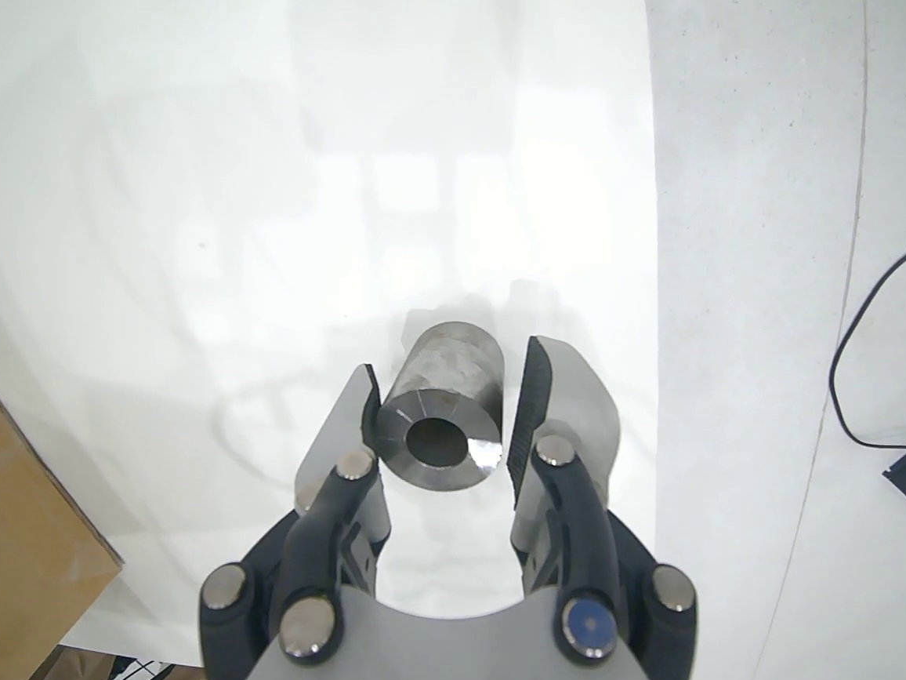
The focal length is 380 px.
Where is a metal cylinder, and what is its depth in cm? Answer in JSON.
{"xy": [440, 412], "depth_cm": 9.8}
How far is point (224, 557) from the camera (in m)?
0.239
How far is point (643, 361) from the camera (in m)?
0.140
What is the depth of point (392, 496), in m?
0.193
